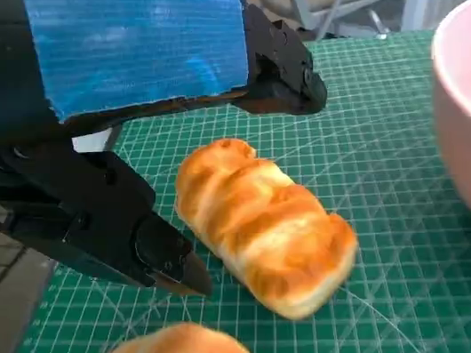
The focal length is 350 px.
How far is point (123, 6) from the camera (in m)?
0.057
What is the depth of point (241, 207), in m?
0.173
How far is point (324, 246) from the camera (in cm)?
16.1
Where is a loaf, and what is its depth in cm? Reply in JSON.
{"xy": [261, 225], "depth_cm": 16.4}
